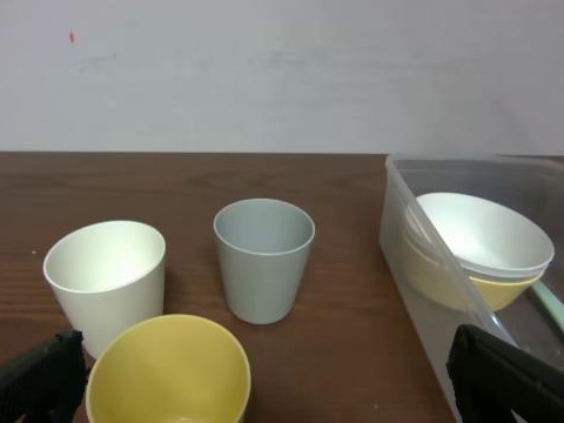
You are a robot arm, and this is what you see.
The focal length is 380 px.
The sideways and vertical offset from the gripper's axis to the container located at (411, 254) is 12.0 centimetres right and 9.0 centimetres down.
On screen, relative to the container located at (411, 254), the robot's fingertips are lower.
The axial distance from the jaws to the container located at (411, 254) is 18.5 centimetres.
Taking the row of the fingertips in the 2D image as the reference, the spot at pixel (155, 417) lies below it.
